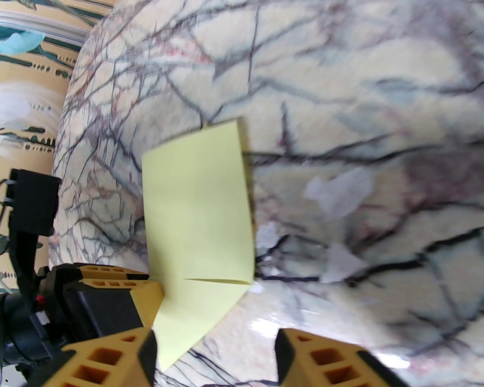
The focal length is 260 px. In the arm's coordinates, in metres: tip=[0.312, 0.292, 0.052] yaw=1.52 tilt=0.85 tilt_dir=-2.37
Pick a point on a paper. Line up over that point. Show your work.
Paper: pixel (197, 212)
Going straight down, the gripper lands at: (285, 288)
Offset right in the image ≈ -0.067 m
Offset up in the image ≈ 0.043 m
Image right, in the arm's axes = (cos(yaw), sin(yaw)) = (cos(1.52), sin(1.52)) = (0.051, 0.999)
Image up, in the arm's axes = (-sin(yaw), cos(yaw)) = (-0.999, 0.051)
Move = offset right × image right + offset up × image up = -0.067 × (0.051, 0.999) + 0.043 × (-0.999, 0.051) = (-0.046, -0.065) m
Goal = tip + move = (0.312, 0.292) + (-0.046, -0.065) = (0.266, 0.227) m
Length of the move = √((-0.046)² + (-0.065)²) = 0.080 m
Lined up to begin with (within 0.02 m)? 0.080 ≥ 0.02, so no
